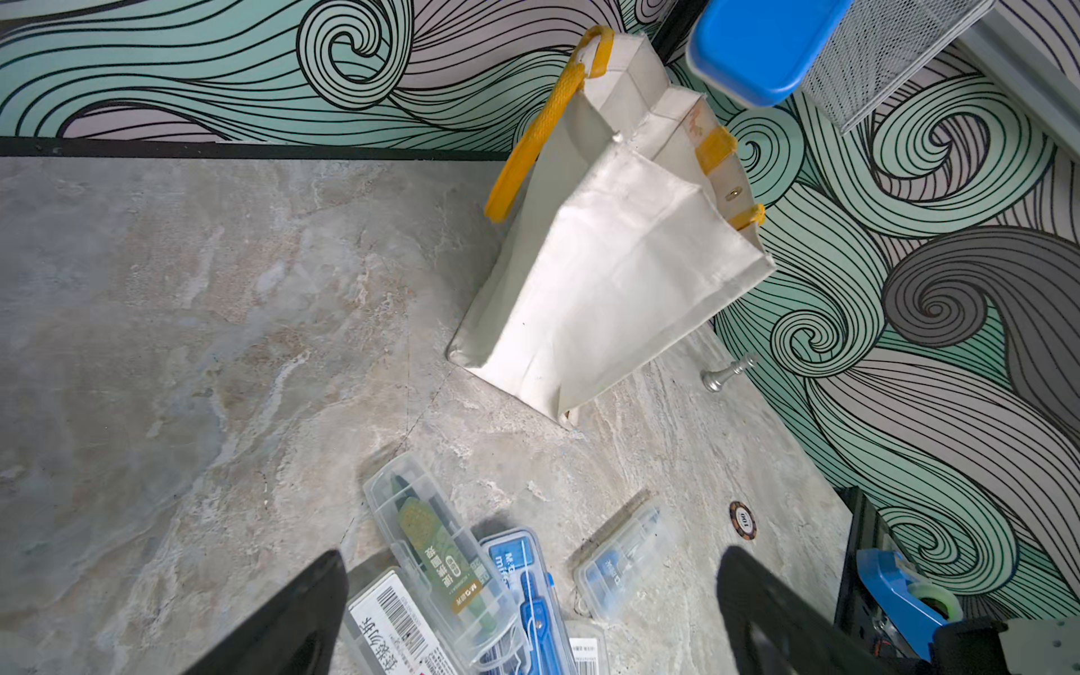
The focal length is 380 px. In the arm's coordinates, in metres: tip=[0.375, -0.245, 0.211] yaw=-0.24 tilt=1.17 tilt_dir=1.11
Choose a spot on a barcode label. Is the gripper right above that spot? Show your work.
Barcode label: pixel (583, 645)
Going straight down, the gripper lands at: (389, 612)
Error right in the picture ~ 0.141 m
Error up in the picture ~ -0.015 m
Picture right, in the arm's axes = (cos(yaw), sin(yaw)) = (cos(-0.24), sin(-0.24)) = (0.971, -0.238)
Picture up, in the arm's axes = (-sin(yaw), cos(yaw)) = (0.238, 0.971)
Move = error right * picture right + error up * picture up = 0.141 * (0.971, -0.238) + (-0.015) * (0.238, 0.971) = (0.133, -0.048) m
Target = tip + move = (0.375, -0.245) + (0.133, -0.048) = (0.508, -0.293) m
Length of the move = sqrt(0.133**2 + (-0.048)**2) = 0.141 m
Lined up (within 0.02 m)? 0.141 >= 0.02, so no
